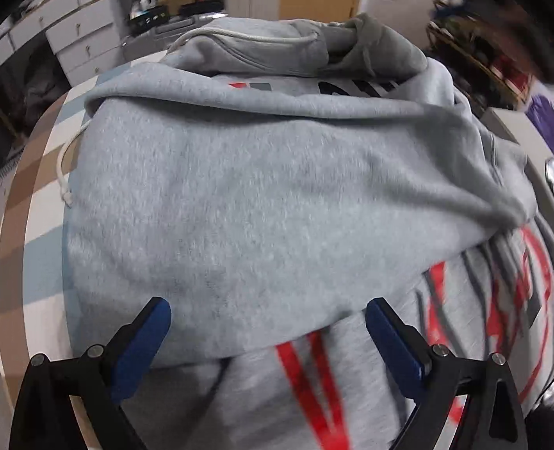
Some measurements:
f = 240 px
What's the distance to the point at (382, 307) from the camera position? The point at (382, 307) sits about 9.4cm away.
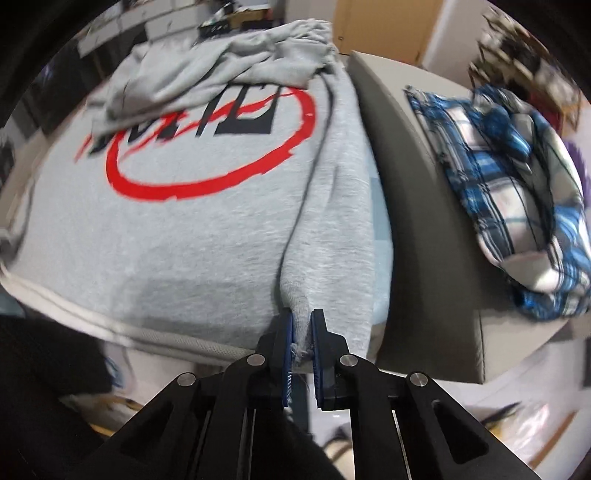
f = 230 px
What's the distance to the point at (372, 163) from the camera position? The point at (372, 163) sits about 21.0cm away.
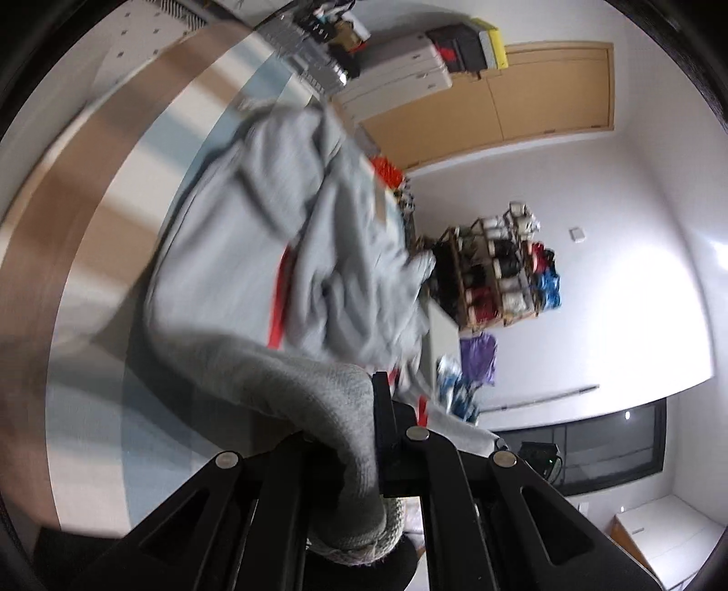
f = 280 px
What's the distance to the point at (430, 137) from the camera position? The point at (430, 137) sits about 185.3cm away.
